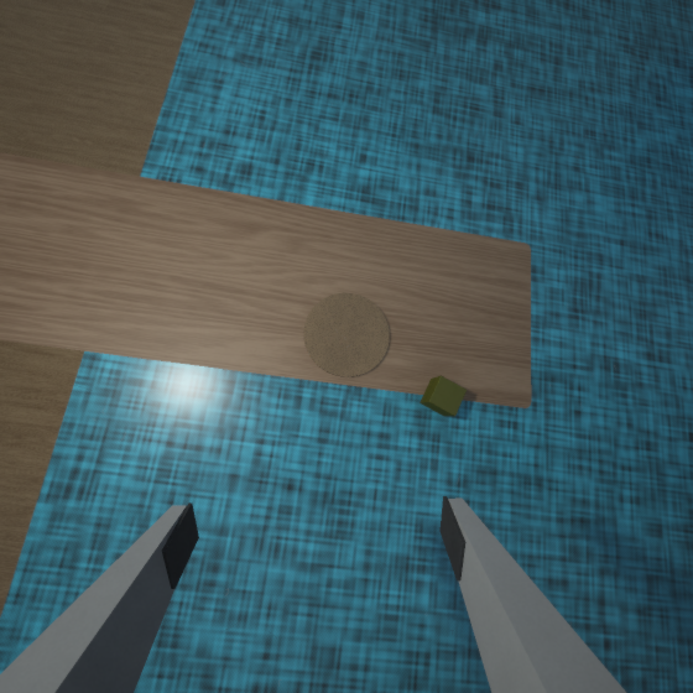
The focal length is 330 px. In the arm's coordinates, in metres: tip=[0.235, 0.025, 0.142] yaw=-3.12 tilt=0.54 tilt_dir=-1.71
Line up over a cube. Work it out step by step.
Cube: pixel (443, 396)
Spot straight below the gripper: (312, 453)
Error right in the picture ≈ 0.136 m
Error up in the picture ≈ 0.057 m
Picture right, in the arm's axes = (cos(yaw), sin(yaw)) = (cos(-3.12), sin(-3.12)) = (-1.000, -0.022)
Picture up, in the arm's axes = (-sin(yaw), cos(yaw)) = (0.022, -1.000)
Move = error right × picture right + error up × picture up = 0.136 × (-1.000, -0.022) + 0.057 × (0.022, -1.000) = (-0.135, -0.060) m
Goal = tip + move = (0.235, 0.025) + (-0.135, -0.060) = (0.100, -0.035) m
Distance to move = √((-0.135)² + (-0.060)²) = 0.148 m
Lined up before moving (within 0.02 m)? 0.148 ≥ 0.02, so no
